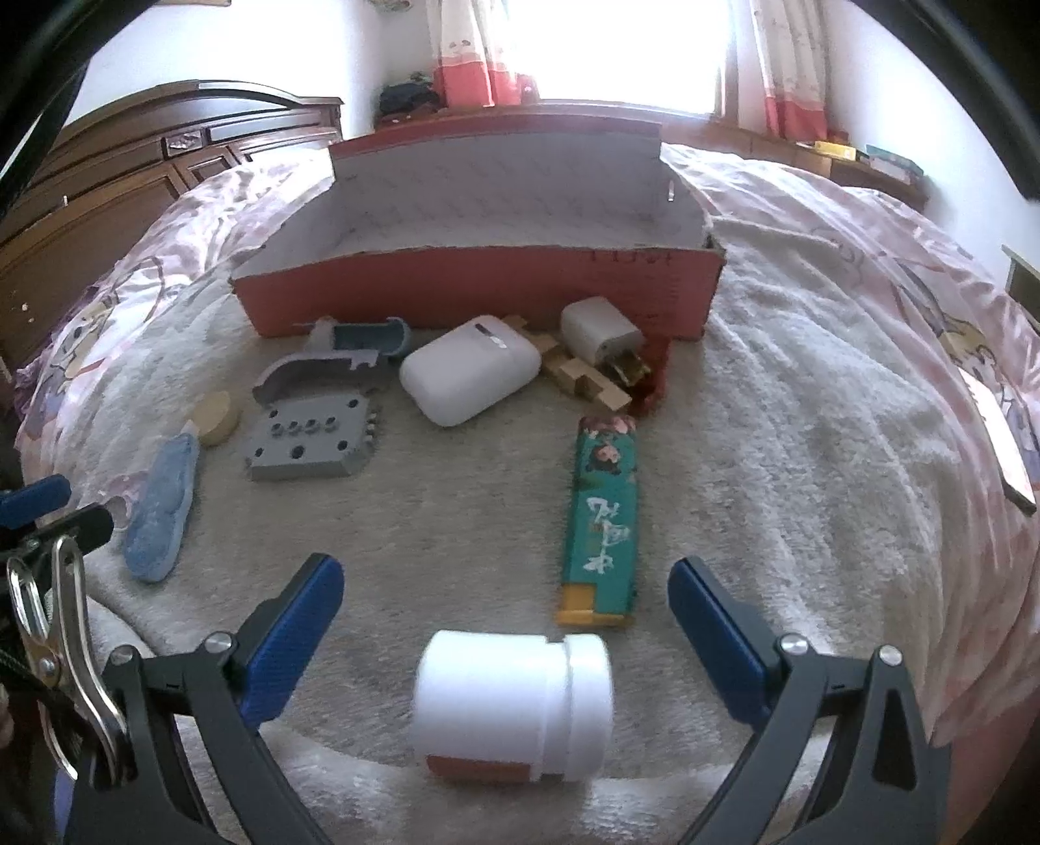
Q: How far away from the viewer does the cream towelling blanket at (x=780, y=455) sit?
A: I'd estimate 139mm.
Q: What's the distance between the cream towelling blanket at (x=780, y=455) and the small white plug-like block at (x=598, y=332)?
A: Estimated: 95mm.
Q: Looking at the picture, what's the actual width of the white rounded plastic case at (x=472, y=377)?
A: roughly 53mm
Q: What's the camera depth reading for the white rounded plastic case at (x=472, y=377)?
A: The camera is 154mm from the white rounded plastic case at (x=472, y=377).
Q: How far away does the small white plug-like block at (x=598, y=332) sit from the point where this was shot?
A: Around 157mm.
